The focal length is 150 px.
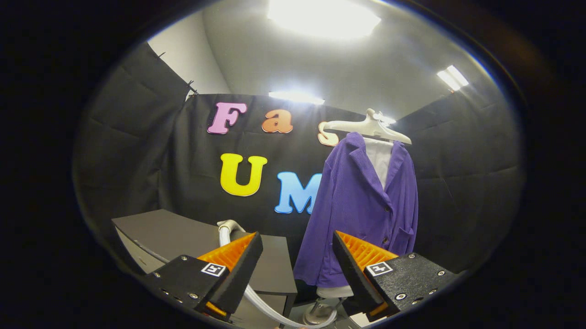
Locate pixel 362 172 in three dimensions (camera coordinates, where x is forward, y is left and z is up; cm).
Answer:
(39.4, -18.2, -0.7)

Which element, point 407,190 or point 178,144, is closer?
point 407,190

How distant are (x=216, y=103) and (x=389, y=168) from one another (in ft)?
4.008

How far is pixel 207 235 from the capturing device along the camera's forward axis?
1.140ft

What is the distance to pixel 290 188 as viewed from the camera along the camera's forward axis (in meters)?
0.956

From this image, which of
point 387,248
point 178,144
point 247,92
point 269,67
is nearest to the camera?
point 387,248

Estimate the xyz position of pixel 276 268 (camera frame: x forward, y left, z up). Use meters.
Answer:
(0.261, 0.047, -0.249)

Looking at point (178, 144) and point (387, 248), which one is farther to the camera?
point (178, 144)

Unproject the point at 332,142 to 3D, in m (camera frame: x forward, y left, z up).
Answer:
(1.080, -0.262, 0.240)

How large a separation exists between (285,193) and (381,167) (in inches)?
25.29

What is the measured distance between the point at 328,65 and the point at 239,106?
70.24 inches

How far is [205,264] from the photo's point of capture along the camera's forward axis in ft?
0.202

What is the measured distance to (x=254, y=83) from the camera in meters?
2.340

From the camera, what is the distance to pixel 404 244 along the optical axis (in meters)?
0.352

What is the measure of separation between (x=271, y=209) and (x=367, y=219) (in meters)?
0.651

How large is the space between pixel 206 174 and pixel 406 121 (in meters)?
1.566

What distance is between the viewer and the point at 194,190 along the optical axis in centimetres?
79.6

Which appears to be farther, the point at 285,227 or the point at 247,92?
the point at 247,92

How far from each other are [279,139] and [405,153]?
2.659 feet

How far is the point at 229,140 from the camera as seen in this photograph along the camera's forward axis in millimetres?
932

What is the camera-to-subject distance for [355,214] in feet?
1.267

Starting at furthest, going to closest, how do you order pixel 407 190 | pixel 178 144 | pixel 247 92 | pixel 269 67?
1. pixel 247 92
2. pixel 269 67
3. pixel 178 144
4. pixel 407 190

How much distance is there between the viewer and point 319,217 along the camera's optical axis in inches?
15.58
